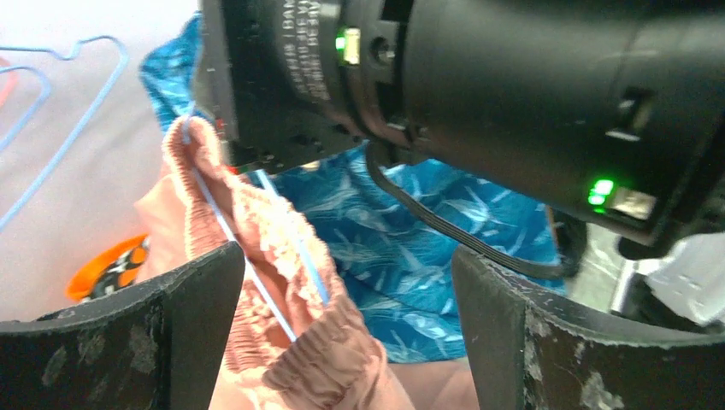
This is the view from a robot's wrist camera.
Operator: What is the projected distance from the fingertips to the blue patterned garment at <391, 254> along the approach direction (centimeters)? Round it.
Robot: ~21 cm.
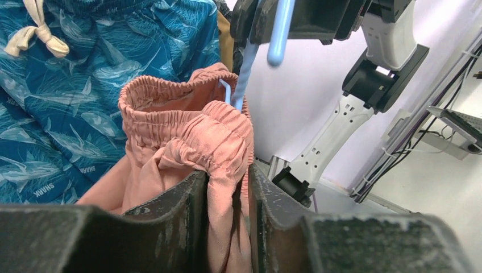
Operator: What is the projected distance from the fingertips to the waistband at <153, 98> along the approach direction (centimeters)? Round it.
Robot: ~5 cm.
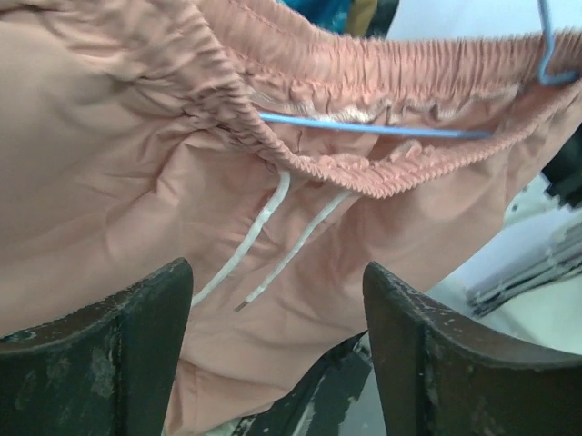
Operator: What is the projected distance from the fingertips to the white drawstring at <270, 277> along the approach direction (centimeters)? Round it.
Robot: ~8 cm.
